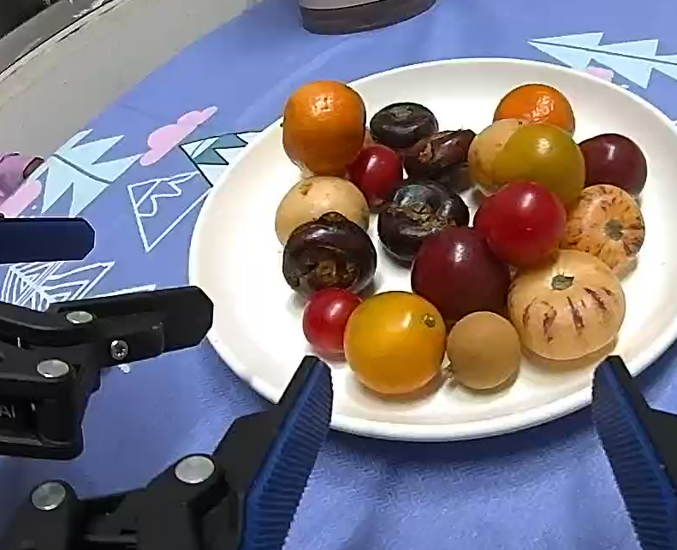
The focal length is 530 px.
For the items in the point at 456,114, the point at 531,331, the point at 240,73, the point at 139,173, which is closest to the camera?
the point at 531,331

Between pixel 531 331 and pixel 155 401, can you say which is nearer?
pixel 531 331

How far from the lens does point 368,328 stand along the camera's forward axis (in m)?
0.186

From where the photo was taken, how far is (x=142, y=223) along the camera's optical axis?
353 mm

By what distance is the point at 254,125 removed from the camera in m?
0.408

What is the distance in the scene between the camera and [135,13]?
126.9 cm

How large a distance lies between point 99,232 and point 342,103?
0.740 feet

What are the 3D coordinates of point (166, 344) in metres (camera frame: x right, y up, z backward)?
(-0.051, -0.020, -0.148)

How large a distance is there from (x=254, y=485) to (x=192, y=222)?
27.6 cm

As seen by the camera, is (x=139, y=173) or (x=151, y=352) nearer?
(x=151, y=352)

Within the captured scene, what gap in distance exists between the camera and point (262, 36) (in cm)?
56.2

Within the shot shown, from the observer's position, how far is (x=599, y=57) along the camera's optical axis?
35.9 centimetres

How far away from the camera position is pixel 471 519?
0.168m

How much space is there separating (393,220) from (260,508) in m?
0.181

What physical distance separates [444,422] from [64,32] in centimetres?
147.0

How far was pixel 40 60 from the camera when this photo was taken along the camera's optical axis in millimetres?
1115

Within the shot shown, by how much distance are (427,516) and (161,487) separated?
0.403 feet

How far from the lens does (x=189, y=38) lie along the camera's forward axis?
142.0 centimetres

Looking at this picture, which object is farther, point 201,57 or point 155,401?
point 201,57

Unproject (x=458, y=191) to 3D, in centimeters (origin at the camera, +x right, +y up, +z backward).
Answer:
(6.1, 4.3, -26.3)

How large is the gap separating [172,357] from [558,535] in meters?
0.196

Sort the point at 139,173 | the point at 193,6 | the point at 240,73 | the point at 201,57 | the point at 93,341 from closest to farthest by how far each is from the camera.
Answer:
the point at 93,341 → the point at 139,173 → the point at 240,73 → the point at 201,57 → the point at 193,6

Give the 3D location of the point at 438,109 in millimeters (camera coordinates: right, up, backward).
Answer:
(63, 107, -324)
